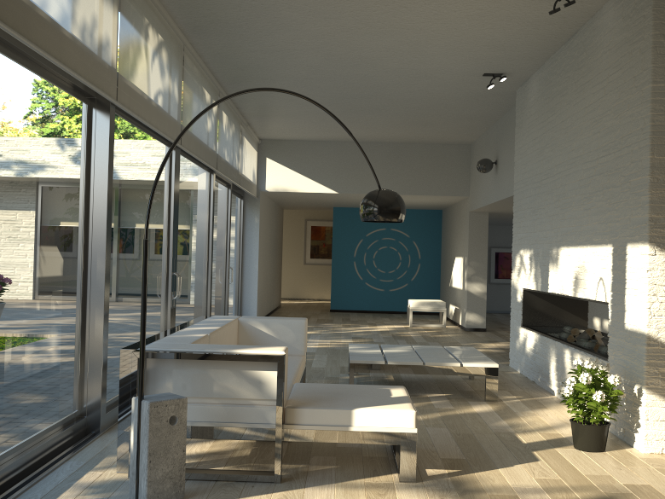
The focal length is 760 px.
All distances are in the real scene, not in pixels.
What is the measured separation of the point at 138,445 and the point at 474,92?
6276 mm

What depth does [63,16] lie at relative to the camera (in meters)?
3.86

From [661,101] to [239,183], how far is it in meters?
6.58

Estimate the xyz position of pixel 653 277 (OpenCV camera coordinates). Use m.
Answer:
(1.97, 0.17, 4.64)

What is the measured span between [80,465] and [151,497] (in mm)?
831

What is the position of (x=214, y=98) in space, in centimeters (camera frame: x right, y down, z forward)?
(-129, -165, 826)

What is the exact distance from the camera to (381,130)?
1128cm

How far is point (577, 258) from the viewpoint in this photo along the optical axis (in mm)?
6004

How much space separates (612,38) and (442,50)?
184cm

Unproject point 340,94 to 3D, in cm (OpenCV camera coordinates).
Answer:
(9, -181, 882)

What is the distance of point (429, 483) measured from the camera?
153 inches

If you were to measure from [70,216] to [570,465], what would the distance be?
324 cm

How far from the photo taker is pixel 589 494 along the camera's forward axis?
12.4ft

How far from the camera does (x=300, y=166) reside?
12.4 meters

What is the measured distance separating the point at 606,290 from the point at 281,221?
11846mm

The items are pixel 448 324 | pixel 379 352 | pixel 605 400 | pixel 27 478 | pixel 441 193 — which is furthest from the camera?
pixel 448 324

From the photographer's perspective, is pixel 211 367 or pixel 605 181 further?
pixel 605 181

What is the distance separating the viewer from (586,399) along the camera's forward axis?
15.0ft

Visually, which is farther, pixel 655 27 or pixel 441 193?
pixel 441 193

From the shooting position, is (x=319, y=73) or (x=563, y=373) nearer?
(x=563, y=373)

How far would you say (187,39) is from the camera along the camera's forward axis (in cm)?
674

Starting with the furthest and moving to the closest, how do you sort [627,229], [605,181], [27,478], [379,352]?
[379,352]
[605,181]
[627,229]
[27,478]

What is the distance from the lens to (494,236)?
55.3 ft
